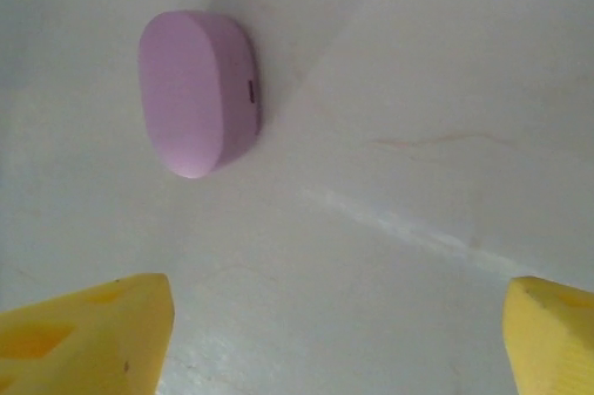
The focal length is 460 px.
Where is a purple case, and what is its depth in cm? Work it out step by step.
Location: (200, 93)
Opposite edges: (190, 11), (210, 171)
Apparent size = √((210 - 190)² + (171 - 11)²) = 161 px
Physical size ≈ 5.7 cm
Distance from the camera = focal length × physical size / apparent size = 460 × 5.7 / 161 = 16.3 cm
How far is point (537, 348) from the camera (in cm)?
8.0
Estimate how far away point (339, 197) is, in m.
0.164
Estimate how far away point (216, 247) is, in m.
0.202
